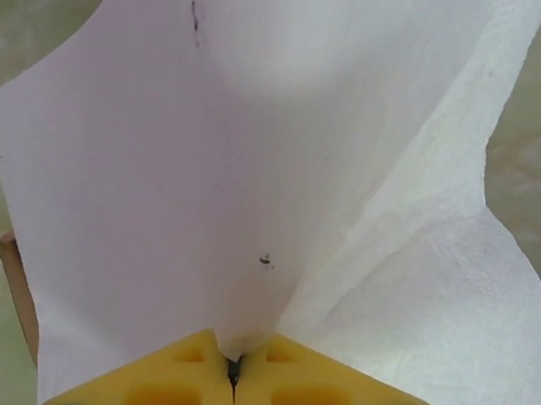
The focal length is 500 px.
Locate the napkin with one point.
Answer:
(306, 121)

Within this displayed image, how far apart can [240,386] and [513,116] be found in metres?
0.357

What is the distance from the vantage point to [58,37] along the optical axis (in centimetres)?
32.0

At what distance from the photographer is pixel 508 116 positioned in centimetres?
36.7

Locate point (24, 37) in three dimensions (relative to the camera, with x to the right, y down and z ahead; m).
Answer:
(-0.166, -0.112, 0.316)

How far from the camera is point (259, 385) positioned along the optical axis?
0.072m

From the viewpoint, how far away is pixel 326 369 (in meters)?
0.076

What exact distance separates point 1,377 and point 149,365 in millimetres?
263

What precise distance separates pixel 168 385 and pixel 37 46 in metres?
0.313

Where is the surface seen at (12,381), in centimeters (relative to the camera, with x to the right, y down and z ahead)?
(-15.2, 10.5, 28.5)

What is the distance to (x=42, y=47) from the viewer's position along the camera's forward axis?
317mm

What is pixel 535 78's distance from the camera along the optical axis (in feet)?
1.232

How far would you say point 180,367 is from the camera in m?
0.075

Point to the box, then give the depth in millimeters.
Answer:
[17,292], 244 millimeters

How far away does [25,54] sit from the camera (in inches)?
12.39
